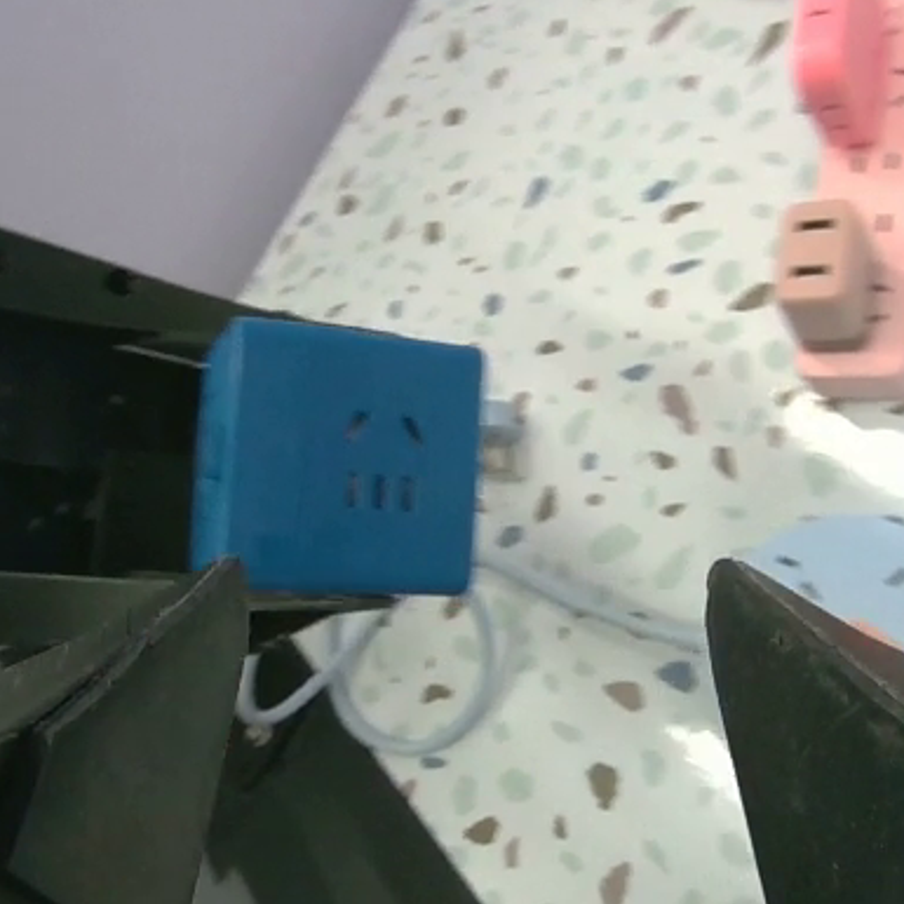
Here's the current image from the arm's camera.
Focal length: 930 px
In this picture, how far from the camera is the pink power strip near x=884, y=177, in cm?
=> 36.4 cm
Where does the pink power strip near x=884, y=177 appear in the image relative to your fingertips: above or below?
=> above
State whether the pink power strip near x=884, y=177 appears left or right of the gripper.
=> right
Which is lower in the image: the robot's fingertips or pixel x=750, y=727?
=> pixel x=750, y=727
